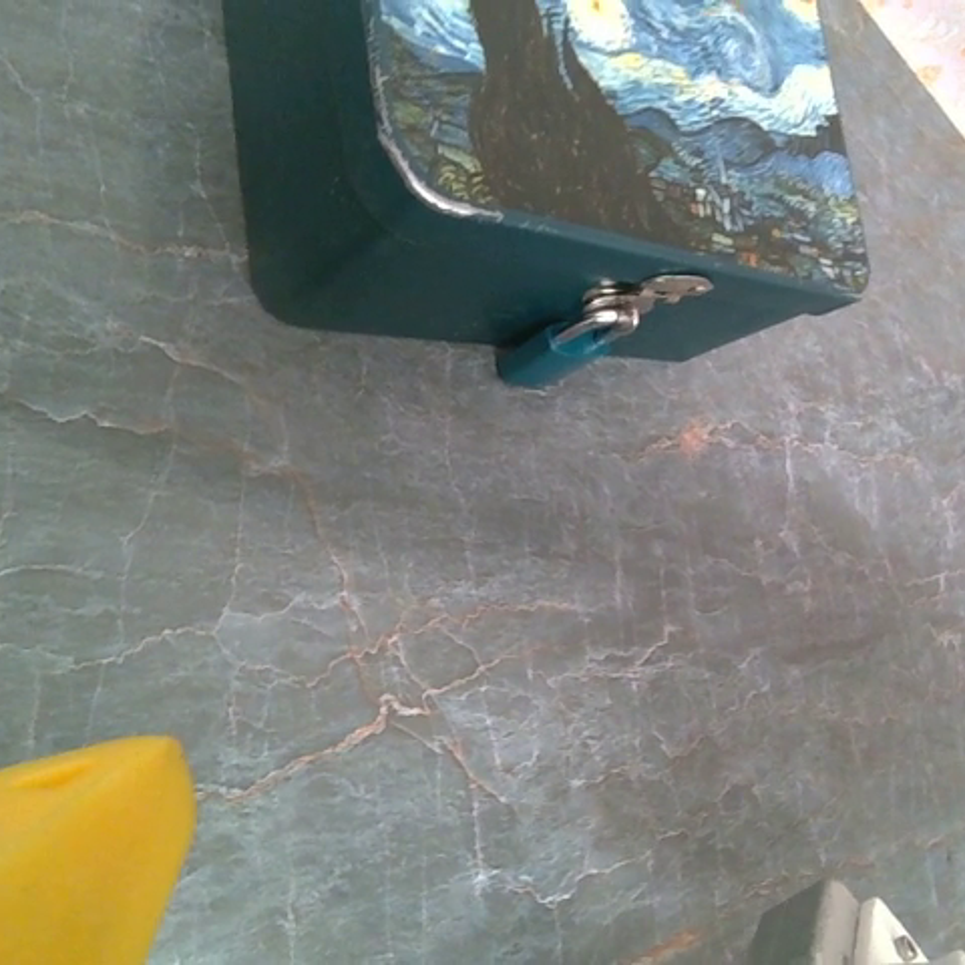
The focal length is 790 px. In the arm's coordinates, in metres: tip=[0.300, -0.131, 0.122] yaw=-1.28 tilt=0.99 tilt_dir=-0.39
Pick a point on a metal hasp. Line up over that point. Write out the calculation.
Metal hasp: pixel (612, 310)
Going straight down, the gripper lands at: (240, 740)
Error right in the image ≈ 0.071 m
Error up in the image ≈ 0.108 m
Image right, in the arm's axes = (cos(yaw), sin(yaw)) = (cos(-1.28), sin(-1.28)) = (0.287, -0.958)
Image up, in the arm's axes = (-sin(yaw), cos(yaw)) = (0.958, 0.287)
Move = error right × image right + error up × image up = 0.071 × (0.287, -0.958) + 0.108 × (0.958, 0.287) = (0.124, -0.037) m
Target = tip + move = (0.300, -0.131) + (0.124, -0.037) = (0.424, -0.168) m
Distance to move = √(0.124² + (-0.037)²) = 0.129 m
Lined up already (within 0.02 m)? 0.129 ≥ 0.02, so no
